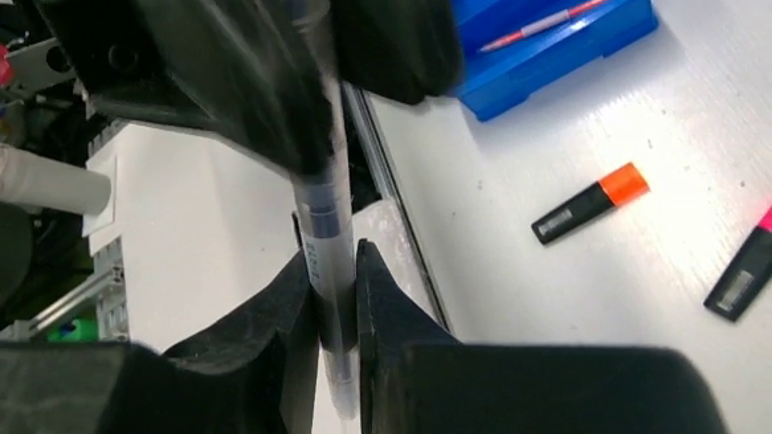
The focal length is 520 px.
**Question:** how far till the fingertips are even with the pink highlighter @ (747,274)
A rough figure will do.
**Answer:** approximately 0.12 m

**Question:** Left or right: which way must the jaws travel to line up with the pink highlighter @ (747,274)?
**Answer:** right

